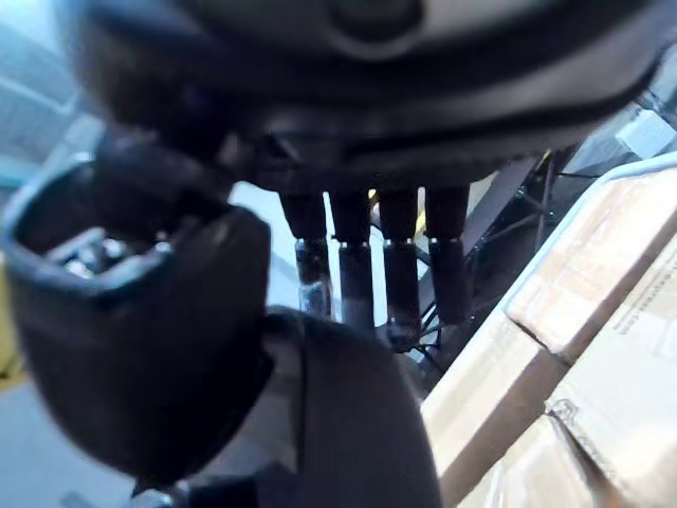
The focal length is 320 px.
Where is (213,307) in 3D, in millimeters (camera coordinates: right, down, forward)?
(-22, 8, 54)

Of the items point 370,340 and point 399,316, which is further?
point 399,316

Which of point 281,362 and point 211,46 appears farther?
point 281,362

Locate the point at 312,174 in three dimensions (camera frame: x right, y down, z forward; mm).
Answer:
(-6, -17, 62)

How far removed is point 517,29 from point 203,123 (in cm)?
4.6

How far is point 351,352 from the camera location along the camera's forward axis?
6.6 centimetres

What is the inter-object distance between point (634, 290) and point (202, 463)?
320mm

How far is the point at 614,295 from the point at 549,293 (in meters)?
0.085

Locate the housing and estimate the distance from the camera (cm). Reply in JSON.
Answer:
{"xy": [349, 414], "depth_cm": 6.1}

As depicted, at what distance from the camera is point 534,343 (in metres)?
0.314

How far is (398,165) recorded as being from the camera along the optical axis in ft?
0.200

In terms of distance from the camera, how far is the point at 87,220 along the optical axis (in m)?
0.052

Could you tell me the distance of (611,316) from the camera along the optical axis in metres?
0.259

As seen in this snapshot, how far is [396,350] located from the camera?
0.123m

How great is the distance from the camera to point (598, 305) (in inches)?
10.76

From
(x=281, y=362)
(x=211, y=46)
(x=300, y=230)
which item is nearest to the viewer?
(x=211, y=46)

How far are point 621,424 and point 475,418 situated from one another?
0.442 ft

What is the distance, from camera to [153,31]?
0.133ft
